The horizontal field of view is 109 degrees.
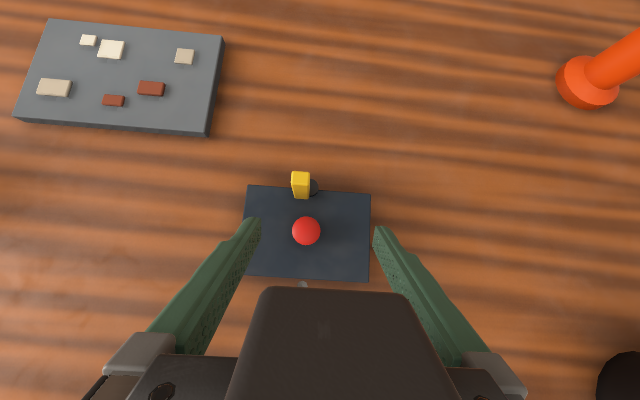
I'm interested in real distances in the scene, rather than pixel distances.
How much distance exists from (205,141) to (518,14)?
19.70 inches

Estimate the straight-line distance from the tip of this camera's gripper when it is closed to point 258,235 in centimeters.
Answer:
4.2

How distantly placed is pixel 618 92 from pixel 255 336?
536 millimetres

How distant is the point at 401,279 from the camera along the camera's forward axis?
11.4 centimetres

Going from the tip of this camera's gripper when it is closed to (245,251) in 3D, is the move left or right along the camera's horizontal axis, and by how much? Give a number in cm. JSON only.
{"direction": "left", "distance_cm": 4.0}

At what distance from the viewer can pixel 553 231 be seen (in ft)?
0.937

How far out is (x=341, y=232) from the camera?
232 mm

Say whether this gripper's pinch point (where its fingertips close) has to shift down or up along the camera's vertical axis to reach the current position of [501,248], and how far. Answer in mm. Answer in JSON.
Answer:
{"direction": "down", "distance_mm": 35}

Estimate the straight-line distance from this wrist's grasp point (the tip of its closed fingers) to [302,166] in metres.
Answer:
0.137

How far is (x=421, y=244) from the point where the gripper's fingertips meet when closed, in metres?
0.165

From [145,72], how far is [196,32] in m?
0.093

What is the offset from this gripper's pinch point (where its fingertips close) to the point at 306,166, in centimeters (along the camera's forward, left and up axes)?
(11.9, 1.5, 6.5)

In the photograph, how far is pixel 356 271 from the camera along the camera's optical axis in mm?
225

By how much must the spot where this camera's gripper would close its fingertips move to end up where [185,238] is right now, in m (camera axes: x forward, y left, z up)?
(0.094, 0.151, -0.020)

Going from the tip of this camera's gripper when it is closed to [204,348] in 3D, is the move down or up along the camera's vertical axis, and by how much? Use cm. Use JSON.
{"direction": "down", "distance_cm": 3.0}

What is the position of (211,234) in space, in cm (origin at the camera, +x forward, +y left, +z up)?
(26.4, 12.4, -4.0)

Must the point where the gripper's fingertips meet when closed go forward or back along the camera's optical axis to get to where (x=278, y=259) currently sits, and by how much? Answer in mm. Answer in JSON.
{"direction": "forward", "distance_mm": 56}

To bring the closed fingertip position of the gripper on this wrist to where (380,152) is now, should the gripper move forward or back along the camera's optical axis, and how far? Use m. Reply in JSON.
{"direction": "forward", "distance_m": 0.128}

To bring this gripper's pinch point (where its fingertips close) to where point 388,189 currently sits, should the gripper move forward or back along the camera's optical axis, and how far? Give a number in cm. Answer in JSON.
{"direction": "forward", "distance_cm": 11.9}

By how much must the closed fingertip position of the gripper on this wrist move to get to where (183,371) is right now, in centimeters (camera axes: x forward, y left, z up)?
(-11.6, 2.9, -1.4)
